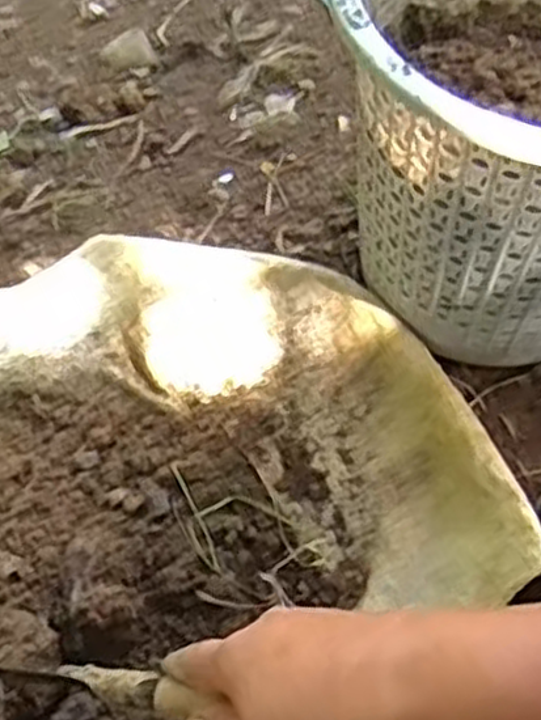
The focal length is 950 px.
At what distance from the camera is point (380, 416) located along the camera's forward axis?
0.736m

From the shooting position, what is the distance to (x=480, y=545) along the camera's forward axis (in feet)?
2.187

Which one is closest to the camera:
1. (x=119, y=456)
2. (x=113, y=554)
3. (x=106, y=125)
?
(x=113, y=554)

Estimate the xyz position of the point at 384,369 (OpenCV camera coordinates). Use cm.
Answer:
(9.0, 0.8, 73.8)

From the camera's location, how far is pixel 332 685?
13.79 inches

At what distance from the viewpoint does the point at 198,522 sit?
632 mm

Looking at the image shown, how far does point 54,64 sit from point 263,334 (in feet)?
1.316

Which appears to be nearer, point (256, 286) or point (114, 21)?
point (256, 286)

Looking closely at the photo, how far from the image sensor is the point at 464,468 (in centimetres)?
69.2

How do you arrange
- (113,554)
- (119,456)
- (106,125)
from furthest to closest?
(106,125) > (119,456) > (113,554)

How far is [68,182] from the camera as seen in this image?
864 millimetres

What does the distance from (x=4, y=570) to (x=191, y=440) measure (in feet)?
0.516

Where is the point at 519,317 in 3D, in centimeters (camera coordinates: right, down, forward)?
(18.1, -3.1, 67.4)

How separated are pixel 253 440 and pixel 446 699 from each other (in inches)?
16.09

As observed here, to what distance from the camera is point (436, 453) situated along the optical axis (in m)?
0.712

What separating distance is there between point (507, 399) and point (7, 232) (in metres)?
0.446

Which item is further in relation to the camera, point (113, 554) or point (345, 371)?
point (345, 371)

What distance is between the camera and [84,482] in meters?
0.681

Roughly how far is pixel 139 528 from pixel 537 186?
1.127 ft

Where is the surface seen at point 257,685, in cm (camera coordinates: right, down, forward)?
(-0.5, 12.7, 37.1)

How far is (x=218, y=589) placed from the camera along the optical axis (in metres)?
0.622

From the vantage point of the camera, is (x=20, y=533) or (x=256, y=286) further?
(x=256, y=286)

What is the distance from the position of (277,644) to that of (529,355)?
42.6 cm
